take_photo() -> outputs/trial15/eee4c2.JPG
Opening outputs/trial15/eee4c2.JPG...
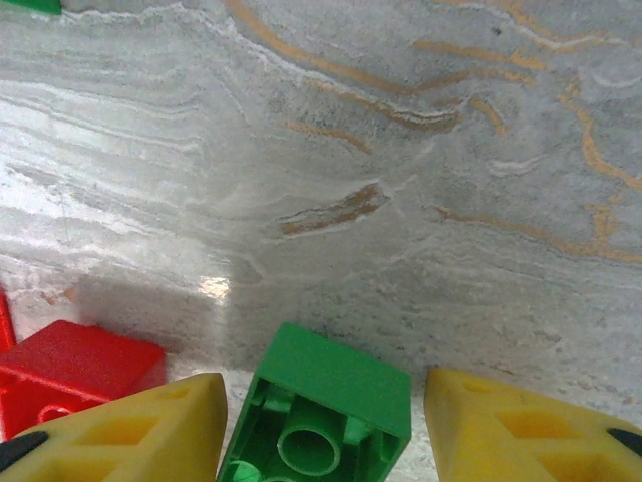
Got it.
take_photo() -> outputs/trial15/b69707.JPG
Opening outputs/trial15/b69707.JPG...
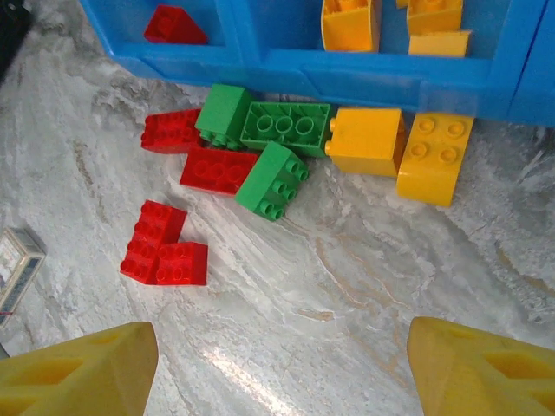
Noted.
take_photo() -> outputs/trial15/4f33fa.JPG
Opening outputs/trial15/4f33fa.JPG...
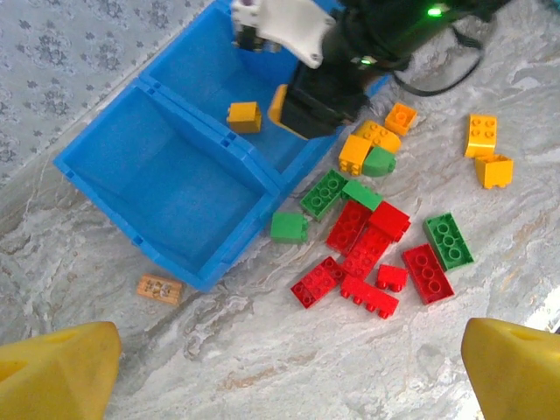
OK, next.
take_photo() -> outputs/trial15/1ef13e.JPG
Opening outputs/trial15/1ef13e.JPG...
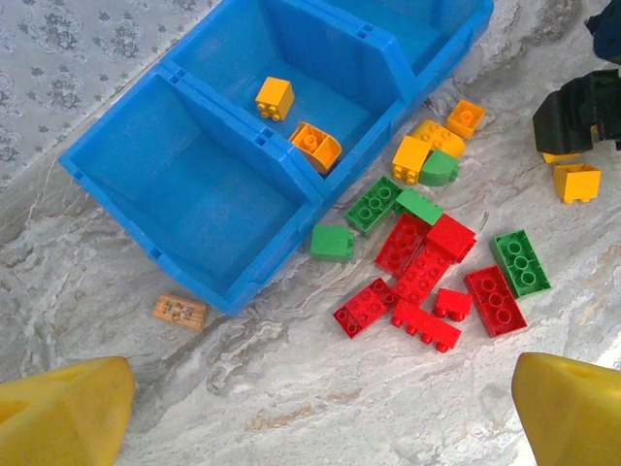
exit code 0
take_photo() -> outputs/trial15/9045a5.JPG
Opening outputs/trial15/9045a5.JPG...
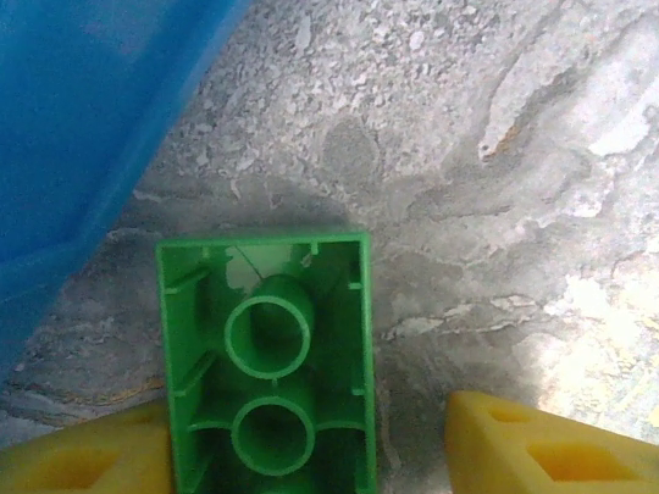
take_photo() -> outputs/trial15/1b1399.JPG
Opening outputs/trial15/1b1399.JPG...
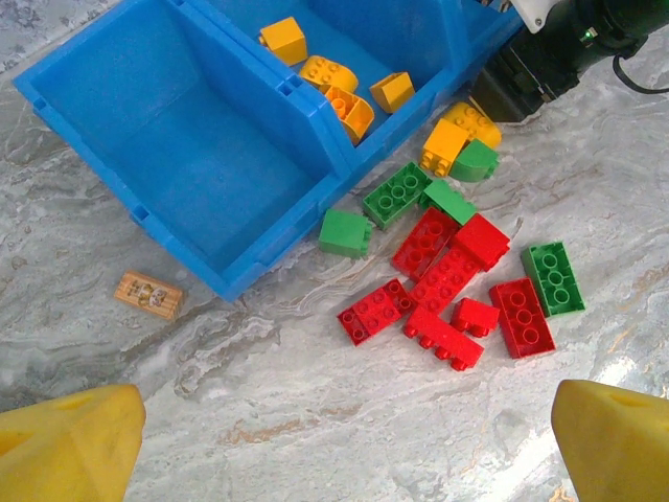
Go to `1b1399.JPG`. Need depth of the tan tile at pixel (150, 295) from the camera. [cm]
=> 37.3 centimetres
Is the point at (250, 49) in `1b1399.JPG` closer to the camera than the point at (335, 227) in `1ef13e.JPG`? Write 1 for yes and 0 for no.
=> 1
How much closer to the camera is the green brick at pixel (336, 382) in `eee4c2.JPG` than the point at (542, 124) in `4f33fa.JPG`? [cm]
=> 37.0 centimetres
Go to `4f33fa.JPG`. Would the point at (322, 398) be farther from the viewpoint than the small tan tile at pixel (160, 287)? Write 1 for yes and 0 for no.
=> 0
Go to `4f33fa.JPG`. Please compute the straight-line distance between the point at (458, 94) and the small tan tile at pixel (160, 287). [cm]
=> 48.9 centimetres
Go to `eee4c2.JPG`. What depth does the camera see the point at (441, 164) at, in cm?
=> 7.7 centimetres
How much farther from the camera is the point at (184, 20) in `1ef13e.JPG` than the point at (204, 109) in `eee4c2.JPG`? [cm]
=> 51.6 centimetres
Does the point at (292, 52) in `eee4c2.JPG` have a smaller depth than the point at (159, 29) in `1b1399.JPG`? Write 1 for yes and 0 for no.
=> 1
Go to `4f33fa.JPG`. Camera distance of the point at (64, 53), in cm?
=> 53.0 centimetres
